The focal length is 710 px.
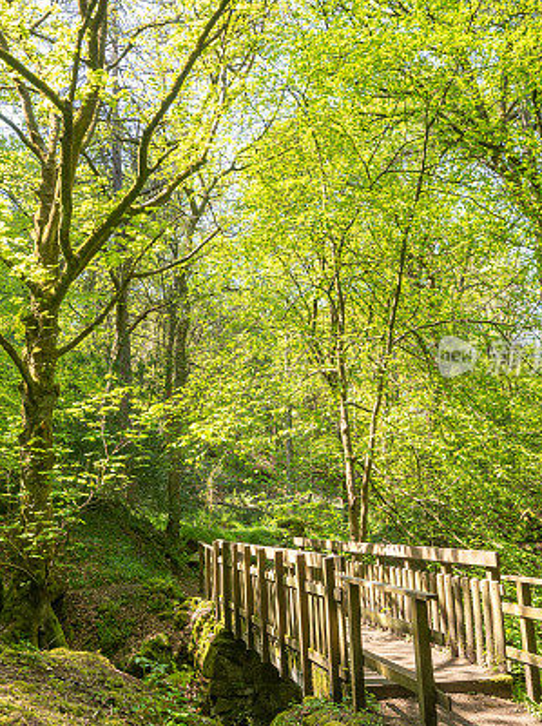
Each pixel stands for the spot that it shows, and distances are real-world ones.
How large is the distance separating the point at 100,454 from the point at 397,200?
26.1ft

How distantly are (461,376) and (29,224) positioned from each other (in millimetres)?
8928

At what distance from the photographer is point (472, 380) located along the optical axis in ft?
40.7

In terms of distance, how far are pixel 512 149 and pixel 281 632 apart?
8876 mm

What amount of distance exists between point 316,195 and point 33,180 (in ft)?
14.9

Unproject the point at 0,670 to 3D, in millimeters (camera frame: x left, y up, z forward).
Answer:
(1890, -2142, 4830)

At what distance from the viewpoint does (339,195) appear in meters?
10.6

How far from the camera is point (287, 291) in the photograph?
12660 millimetres

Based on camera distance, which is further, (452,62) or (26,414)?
(452,62)

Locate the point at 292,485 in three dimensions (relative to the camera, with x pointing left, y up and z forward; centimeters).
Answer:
(-58, -357, 2098)

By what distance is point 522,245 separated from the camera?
12098mm

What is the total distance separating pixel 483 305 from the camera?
16.5 metres

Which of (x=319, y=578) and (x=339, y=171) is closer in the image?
(x=319, y=578)

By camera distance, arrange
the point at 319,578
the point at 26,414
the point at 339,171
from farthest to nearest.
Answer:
the point at 339,171 → the point at 26,414 → the point at 319,578

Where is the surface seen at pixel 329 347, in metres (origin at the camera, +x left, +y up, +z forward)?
(-0.92, 0.26, 11.72)

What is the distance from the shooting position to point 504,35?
1130 cm

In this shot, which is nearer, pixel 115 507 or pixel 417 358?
pixel 417 358

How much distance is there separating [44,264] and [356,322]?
225 inches

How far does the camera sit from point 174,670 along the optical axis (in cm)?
938

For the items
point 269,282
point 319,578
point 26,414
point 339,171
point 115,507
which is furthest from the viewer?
point 115,507

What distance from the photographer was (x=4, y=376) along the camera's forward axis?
1152 cm

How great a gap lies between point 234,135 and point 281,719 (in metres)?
11.4

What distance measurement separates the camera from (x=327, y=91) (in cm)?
1090
